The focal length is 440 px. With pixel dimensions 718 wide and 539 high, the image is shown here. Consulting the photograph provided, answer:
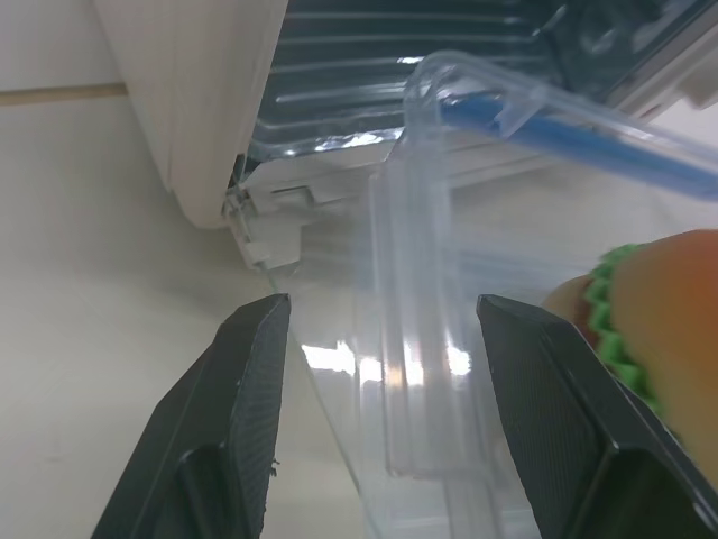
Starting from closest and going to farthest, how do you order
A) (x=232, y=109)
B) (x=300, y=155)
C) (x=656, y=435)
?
(x=656, y=435), (x=232, y=109), (x=300, y=155)

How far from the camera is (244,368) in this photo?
0.068 meters

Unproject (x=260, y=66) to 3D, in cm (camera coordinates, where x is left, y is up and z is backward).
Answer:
(2.2, 4.7, -10.0)

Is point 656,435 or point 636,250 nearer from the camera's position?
point 656,435

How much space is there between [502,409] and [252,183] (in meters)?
0.118

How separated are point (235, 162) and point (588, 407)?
0.409ft

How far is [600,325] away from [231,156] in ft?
0.419

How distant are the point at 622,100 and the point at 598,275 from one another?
0.135 metres

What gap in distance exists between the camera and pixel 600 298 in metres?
0.146

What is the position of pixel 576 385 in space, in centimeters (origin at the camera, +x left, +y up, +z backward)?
(-3.2, -1.7, -6.4)

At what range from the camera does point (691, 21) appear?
21.4 centimetres

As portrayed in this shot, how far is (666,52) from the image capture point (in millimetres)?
221

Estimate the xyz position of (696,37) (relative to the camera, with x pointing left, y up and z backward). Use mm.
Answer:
(-165, 115, -214)

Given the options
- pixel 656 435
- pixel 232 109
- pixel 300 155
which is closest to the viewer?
pixel 656 435

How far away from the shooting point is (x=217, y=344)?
7.5 centimetres

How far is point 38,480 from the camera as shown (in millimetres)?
125

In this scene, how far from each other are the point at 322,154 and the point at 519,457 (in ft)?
0.414

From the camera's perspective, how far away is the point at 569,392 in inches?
2.52

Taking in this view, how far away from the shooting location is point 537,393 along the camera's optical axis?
7.2 cm

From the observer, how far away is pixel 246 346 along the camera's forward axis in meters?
0.072

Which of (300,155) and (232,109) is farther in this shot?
(300,155)

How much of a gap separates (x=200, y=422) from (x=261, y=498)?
0.018 metres

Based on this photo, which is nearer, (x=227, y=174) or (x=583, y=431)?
(x=583, y=431)
